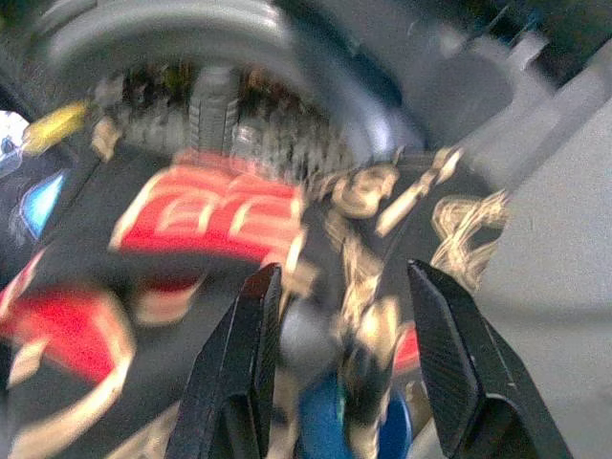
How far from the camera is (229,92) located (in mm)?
606

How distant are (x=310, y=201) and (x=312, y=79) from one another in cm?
38.7

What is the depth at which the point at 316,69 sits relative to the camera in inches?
19.18

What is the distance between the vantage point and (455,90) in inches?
11.39

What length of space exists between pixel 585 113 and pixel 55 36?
19.75 inches

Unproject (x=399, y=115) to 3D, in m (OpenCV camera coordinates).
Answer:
(0.096, -0.111, 0.401)

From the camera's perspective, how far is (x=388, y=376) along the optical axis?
12.7 centimetres

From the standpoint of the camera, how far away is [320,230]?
0.471ft

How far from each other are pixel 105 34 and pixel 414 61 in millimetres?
343

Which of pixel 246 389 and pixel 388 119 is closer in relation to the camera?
pixel 246 389

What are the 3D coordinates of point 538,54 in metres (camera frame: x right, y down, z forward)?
(0.156, -0.112, 0.259)

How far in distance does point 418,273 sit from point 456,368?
33 millimetres

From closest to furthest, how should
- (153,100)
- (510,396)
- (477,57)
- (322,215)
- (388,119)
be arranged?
(510,396) → (322,215) → (477,57) → (388,119) → (153,100)

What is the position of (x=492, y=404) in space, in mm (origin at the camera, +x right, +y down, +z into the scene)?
(33, 32, 69)

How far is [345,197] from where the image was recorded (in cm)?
17.7

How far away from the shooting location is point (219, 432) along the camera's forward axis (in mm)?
65

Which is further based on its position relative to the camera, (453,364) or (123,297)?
(123,297)

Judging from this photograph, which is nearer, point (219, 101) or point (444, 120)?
point (444, 120)

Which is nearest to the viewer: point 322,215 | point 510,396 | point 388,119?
point 510,396

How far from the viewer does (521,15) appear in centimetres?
26.7

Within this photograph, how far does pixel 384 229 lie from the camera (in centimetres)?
16.3

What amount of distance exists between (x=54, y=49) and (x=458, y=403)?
0.513 m

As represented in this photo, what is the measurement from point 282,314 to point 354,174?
0.089 metres
